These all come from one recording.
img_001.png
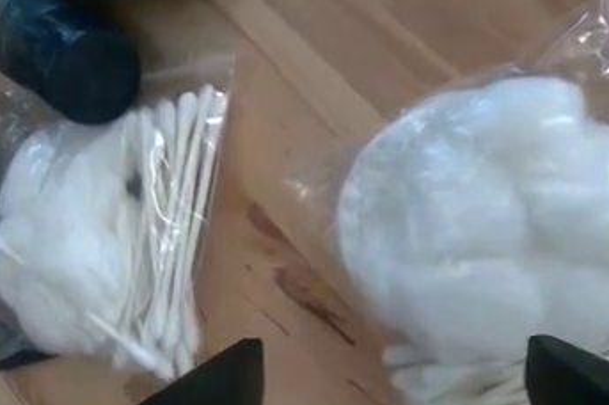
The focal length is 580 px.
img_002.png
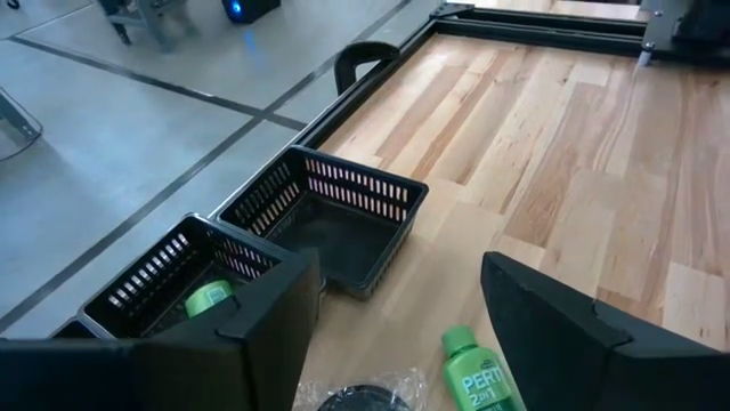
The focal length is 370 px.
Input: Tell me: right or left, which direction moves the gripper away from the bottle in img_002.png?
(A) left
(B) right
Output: A
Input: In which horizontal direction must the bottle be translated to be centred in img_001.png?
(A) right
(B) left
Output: A
